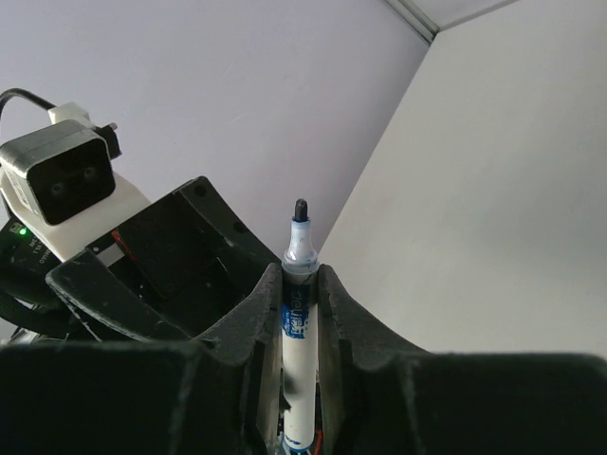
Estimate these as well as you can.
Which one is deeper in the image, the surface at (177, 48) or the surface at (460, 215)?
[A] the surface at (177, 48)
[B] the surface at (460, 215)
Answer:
[A] the surface at (177, 48)
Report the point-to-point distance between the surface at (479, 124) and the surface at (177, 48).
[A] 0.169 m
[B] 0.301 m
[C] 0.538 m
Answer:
[C] 0.538 m
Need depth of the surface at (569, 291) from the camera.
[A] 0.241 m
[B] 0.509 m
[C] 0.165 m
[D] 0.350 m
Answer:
[D] 0.350 m
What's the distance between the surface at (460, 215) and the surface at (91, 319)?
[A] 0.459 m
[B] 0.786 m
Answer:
[A] 0.459 m
